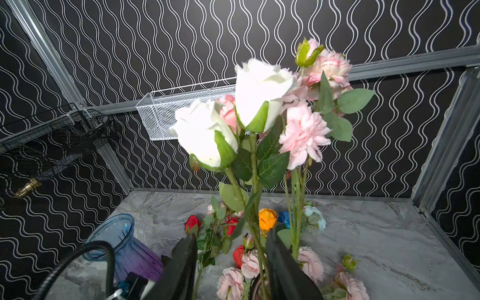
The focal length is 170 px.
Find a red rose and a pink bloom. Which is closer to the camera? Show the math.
Red rose: pixel (239, 252), depth: about 44.1 cm
Pink bloom: pixel (302, 138), depth: about 16.3 cm
Comparison: 16.3 < 44.1
Answer: pink bloom
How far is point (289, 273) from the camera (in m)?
0.06
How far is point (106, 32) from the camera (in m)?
0.54
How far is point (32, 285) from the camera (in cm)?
54.1
